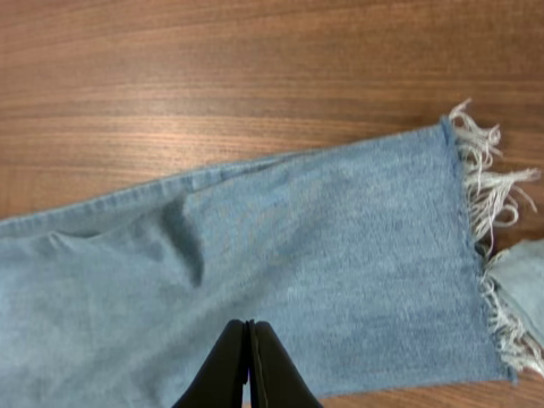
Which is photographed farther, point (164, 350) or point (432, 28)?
point (164, 350)

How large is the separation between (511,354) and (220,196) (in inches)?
7.14

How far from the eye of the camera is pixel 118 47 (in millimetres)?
281

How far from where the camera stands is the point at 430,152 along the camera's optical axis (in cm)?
20.0

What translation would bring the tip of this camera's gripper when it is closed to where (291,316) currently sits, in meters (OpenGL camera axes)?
(0.018, -0.035, -0.132)

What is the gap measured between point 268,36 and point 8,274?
12.25 inches

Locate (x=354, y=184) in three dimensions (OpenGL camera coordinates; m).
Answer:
(0.047, 0.011, -0.215)

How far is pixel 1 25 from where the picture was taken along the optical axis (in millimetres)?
336

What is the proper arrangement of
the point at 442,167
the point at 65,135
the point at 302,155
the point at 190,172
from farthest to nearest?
1. the point at 65,135
2. the point at 190,172
3. the point at 302,155
4. the point at 442,167

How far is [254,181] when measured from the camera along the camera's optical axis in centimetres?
23.7

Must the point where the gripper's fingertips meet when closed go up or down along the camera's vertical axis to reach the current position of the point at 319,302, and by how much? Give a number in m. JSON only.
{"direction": "down", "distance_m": 0.024}

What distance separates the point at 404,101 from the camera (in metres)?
0.21

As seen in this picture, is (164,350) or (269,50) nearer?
(269,50)

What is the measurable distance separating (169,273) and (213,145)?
0.10 metres

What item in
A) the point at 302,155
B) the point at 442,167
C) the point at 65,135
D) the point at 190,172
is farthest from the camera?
the point at 65,135

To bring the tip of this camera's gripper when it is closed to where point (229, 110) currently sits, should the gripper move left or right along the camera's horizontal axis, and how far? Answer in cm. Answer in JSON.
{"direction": "left", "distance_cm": 2.2}

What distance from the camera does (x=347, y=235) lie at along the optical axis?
216 mm

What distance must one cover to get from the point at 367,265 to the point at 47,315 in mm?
273

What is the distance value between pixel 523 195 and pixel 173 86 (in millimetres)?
223

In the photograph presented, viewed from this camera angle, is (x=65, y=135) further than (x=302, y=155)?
Yes

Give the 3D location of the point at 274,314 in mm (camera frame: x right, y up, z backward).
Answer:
(1, -69, -231)

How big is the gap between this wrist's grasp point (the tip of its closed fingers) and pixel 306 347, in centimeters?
14.2

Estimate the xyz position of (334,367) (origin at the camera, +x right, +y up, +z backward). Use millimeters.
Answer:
(36, -96, -217)

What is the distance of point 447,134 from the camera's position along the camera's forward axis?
7.70 inches

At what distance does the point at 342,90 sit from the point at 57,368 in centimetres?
31.6

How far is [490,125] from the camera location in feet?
0.63

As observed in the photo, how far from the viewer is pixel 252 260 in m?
0.24
